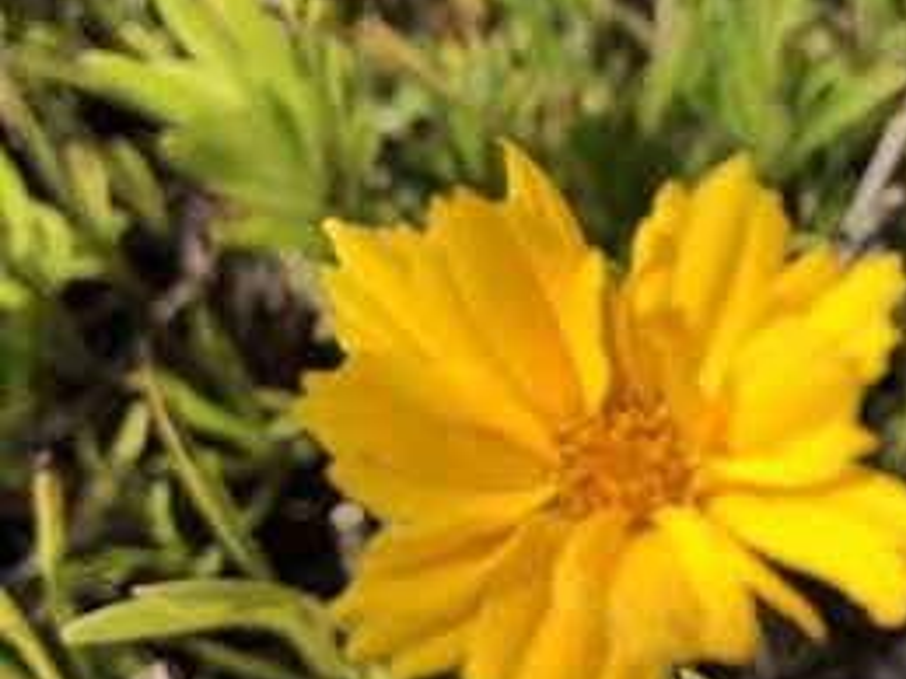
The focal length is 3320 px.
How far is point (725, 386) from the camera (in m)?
0.293
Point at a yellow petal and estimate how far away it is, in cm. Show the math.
Location: (418, 439)
Opposite edges: (306, 397), (550, 488)
Apparent size = sqrt((550 - 306)^2 + (488 - 397)^2) = 260 px
Real size: about 2.2 cm
Depth = focal length * real size / apparent size = 3320 * 2.2 / 260 = 28.1 cm
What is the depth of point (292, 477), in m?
0.415
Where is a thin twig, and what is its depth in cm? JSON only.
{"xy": [886, 162], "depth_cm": 38.9}
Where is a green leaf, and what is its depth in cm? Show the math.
Location: (218, 617)
Opposite edges: (75, 617), (334, 631)
Apparent size = sqrt((334 - 75)^2 + (631 - 617)^2) = 259 px
Real size: about 2.5 cm
Depth = focal length * real size / apparent size = 3320 * 2.5 / 259 = 32.0 cm
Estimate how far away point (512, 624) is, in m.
0.276
